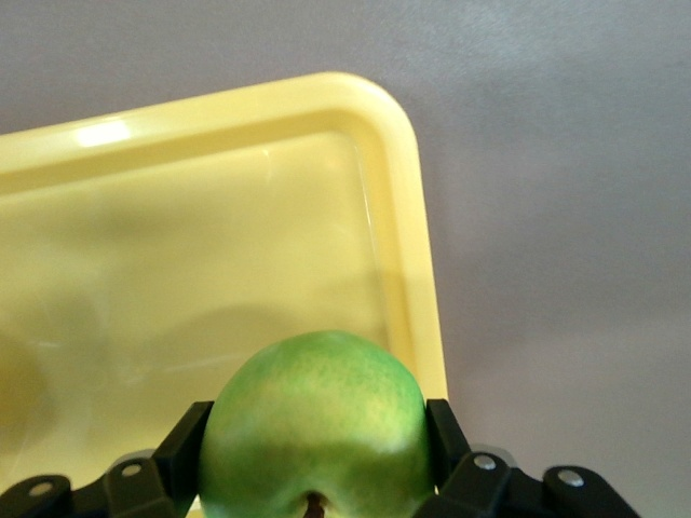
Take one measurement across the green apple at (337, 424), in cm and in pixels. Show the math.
Physical size ~ 6.8 cm
Endpoints: (207, 424), (425, 424)
Apparent size = 425 - 207 = 218 px
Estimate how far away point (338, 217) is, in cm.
21.3
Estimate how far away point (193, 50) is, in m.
0.19
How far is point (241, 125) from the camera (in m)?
0.18
